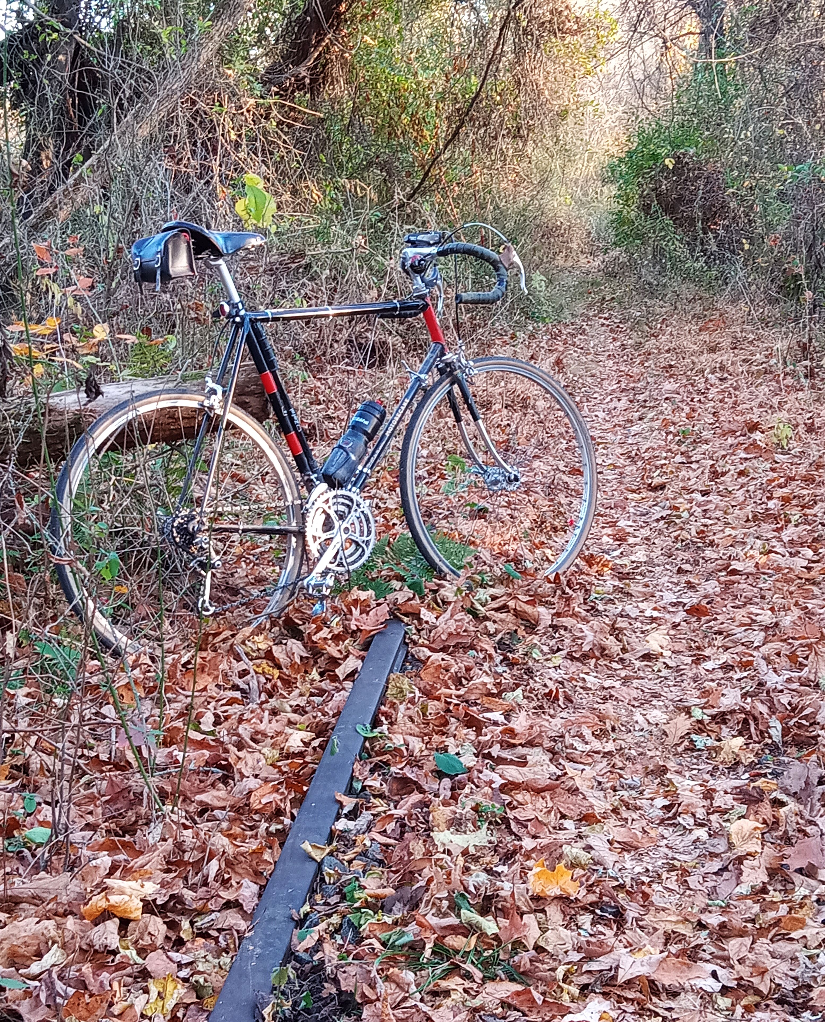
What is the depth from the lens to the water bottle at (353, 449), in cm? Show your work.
Edge pixels: (378, 403), (329, 486)
Real size parallel to the image plane ≈ 41.2 cm
Apparent size = √((378 - 329)² + (486 - 403)²) = 96 px
Focal length ≈ 820 px
Depth = focal length × real size / apparent size = 820 × 41.2 / 96 = 351.9 cm
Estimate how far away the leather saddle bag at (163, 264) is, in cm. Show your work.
Edge pixels: (132, 265), (193, 256)
Real size parallel to the image plane ≈ 21.7 cm
Apparent size = √((193 - 132)² + (265 - 256)²) = 62 px
Depth = focal length × real size / apparent size = 820 × 21.7 / 62 = 287.0 cm
